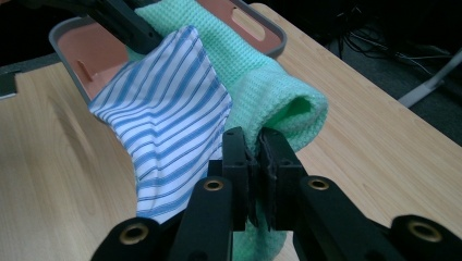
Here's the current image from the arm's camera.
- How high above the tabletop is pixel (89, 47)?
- 0.050m
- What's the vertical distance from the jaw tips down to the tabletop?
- 0.184m
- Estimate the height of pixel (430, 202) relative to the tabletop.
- 0.000m
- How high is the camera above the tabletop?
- 0.279m
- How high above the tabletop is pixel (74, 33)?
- 0.076m
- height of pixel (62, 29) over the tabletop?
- 0.088m
